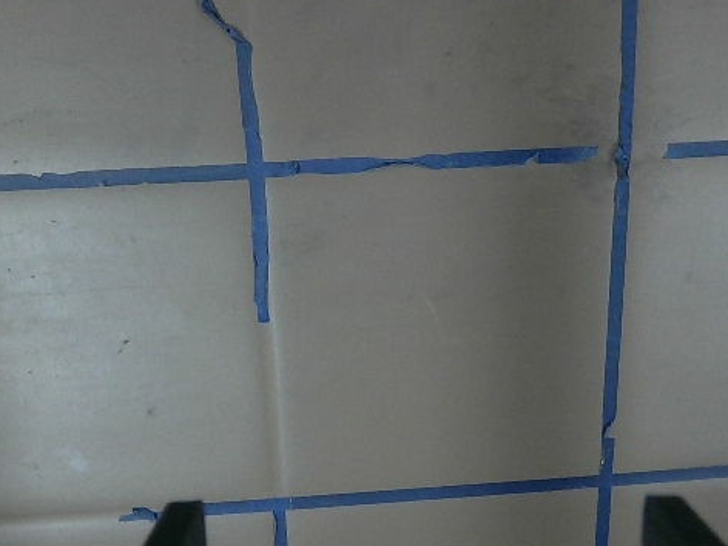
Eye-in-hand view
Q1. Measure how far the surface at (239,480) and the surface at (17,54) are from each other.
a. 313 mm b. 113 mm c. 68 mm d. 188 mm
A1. a

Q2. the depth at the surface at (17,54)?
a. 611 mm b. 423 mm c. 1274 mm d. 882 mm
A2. b

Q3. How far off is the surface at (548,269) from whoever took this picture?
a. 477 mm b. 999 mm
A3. a

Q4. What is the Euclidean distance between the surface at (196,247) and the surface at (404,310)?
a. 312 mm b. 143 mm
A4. b

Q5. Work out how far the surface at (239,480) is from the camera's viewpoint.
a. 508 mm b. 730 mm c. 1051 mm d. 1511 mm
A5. a

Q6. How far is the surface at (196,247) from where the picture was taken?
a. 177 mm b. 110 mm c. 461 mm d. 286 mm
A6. c

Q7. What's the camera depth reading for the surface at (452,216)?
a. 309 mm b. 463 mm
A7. b

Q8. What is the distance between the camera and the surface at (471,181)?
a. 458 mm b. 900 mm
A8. a

